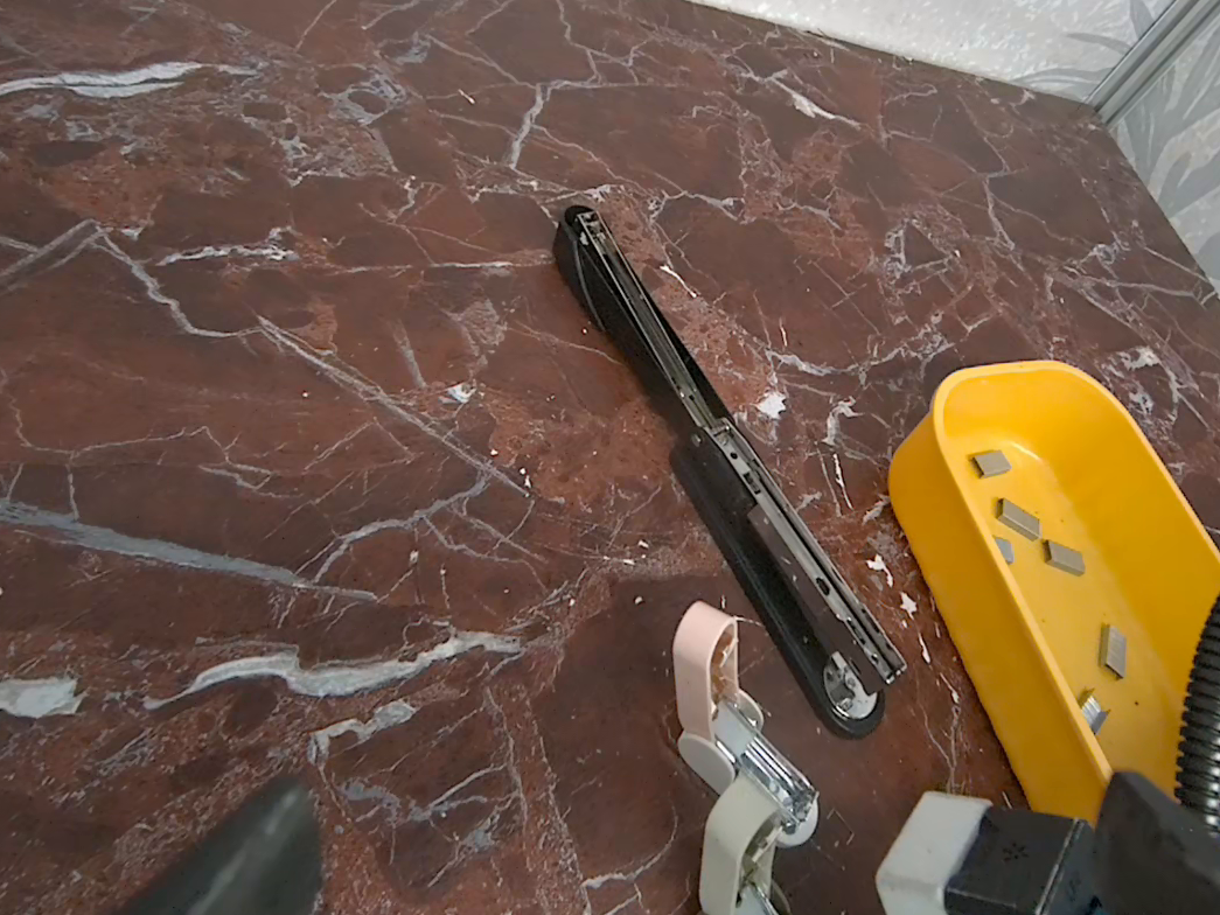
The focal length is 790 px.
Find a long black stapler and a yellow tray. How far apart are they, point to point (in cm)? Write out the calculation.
Long black stapler: at (837, 650), depth: about 35.4 cm
Yellow tray: at (1086, 480), depth: about 49.1 cm
Gap across the image: about 18.6 cm
Depth gap = 49.1 - 35.4 = 13.7 cm
Total distance = sqrt(gap across the image^2 + depth gap^2) = sqrt(18.6^2 + 13.7^2) = 23.1 cm
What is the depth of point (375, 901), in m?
0.26
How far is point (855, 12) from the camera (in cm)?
75.9
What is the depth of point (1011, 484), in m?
0.49
